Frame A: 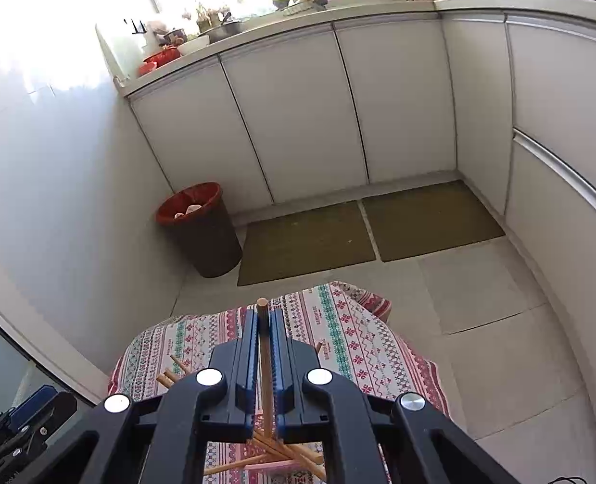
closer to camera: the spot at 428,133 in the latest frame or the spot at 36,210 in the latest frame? spot at 36,210 in the latest frame
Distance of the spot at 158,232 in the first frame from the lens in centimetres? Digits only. 103.6
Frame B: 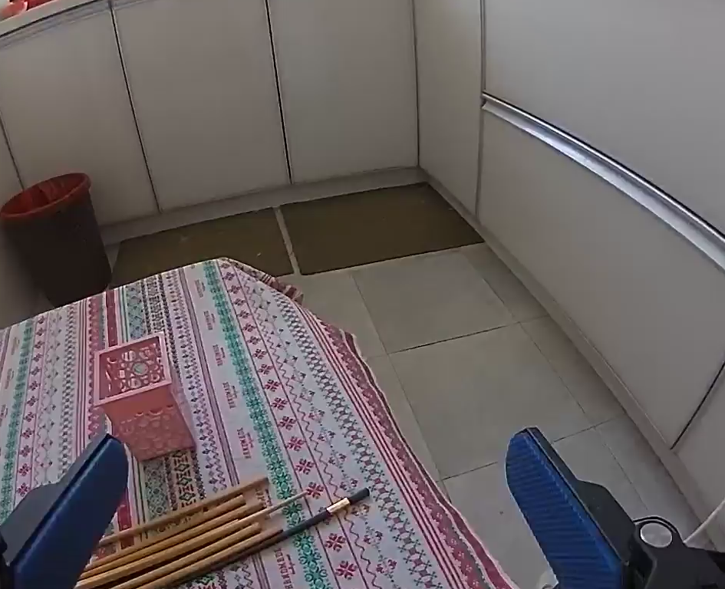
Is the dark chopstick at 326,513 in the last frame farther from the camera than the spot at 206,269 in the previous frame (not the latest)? No.
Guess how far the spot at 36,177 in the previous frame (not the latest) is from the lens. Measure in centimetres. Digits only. 50.0
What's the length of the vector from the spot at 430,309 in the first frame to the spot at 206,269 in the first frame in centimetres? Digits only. 81.4
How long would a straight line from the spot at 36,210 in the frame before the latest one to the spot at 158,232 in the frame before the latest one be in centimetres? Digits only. 54.8
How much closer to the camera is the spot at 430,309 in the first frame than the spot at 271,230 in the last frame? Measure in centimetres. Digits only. 56.9
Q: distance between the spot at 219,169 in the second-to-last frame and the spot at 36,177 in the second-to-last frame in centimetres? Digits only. 72.2
